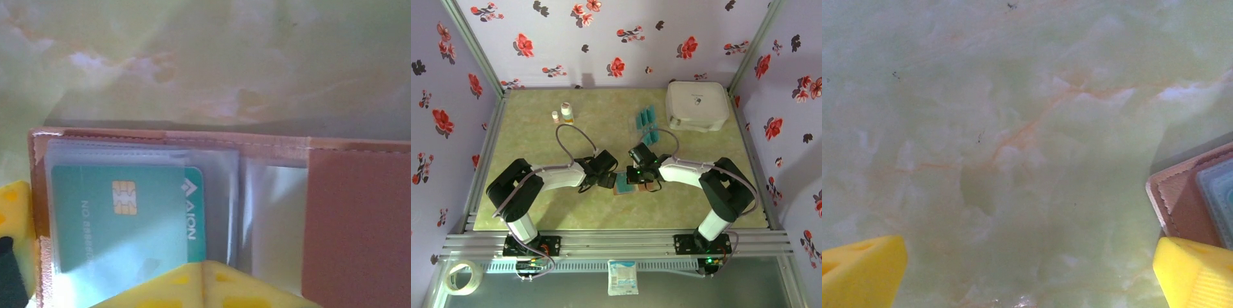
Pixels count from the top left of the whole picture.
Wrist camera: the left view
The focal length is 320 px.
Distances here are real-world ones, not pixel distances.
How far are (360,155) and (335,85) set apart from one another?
0.065 feet

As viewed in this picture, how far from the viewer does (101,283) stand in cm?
10.9

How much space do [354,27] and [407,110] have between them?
25 mm

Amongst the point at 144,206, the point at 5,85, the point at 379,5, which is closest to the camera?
the point at 379,5

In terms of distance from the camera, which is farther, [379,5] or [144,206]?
[144,206]

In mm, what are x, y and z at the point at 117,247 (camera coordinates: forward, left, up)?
(104, 29, -31)

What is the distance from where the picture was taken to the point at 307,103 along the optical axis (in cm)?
8.8

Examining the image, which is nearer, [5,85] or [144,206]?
[144,206]

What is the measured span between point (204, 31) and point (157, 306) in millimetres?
76

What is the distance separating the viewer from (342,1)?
0.081 meters

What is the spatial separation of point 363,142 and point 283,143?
2.1 centimetres

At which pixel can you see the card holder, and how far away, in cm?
(377,227), 8.5 cm

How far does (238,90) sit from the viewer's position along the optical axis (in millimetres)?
93

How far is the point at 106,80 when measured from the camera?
0.108 m

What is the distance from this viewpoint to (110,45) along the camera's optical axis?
0.106 meters

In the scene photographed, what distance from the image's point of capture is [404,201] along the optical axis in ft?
0.271

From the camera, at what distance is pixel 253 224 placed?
0.317 feet

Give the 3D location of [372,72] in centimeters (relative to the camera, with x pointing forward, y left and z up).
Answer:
(8.1, -4.3, 2.1)
